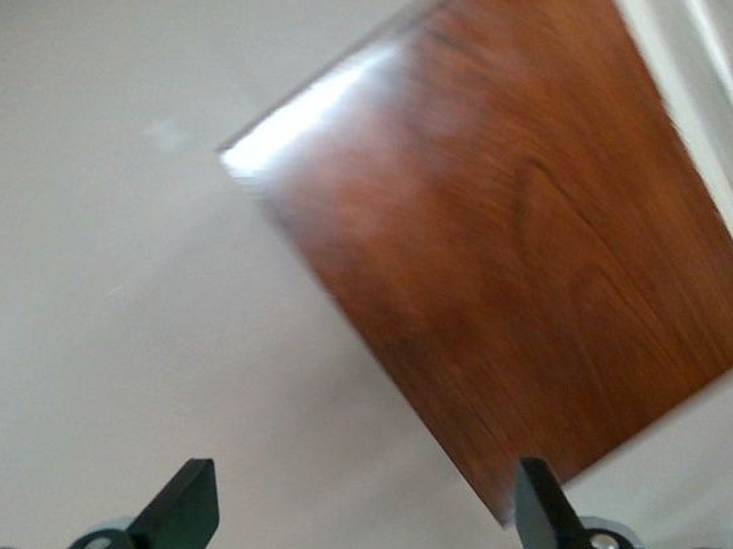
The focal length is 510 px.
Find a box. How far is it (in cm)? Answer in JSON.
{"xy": [530, 271], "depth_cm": 34.9}
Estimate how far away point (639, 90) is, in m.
0.328
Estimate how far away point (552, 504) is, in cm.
12.3
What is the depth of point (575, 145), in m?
0.333
